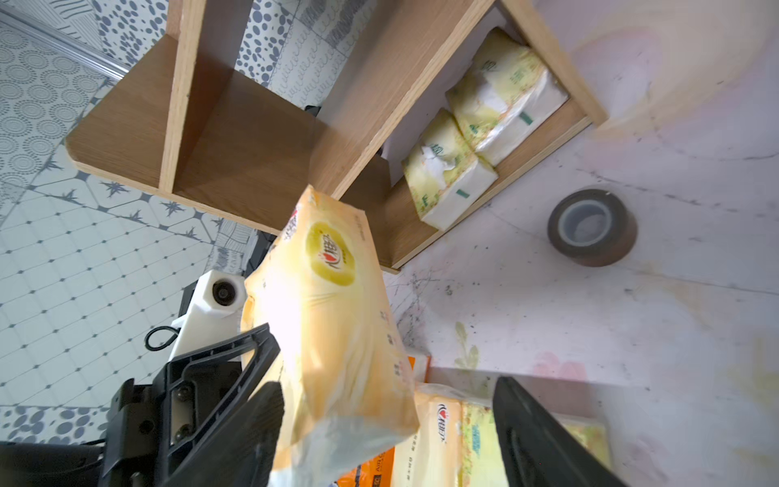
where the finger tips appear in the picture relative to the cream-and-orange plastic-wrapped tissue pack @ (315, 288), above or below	below
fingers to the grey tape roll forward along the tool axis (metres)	0.138
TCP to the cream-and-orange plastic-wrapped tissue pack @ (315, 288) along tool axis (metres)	0.030
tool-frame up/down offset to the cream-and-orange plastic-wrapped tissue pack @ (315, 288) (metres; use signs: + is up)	0.020
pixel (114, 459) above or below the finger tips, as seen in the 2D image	below
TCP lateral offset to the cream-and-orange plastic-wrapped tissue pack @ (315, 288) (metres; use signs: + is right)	-0.030
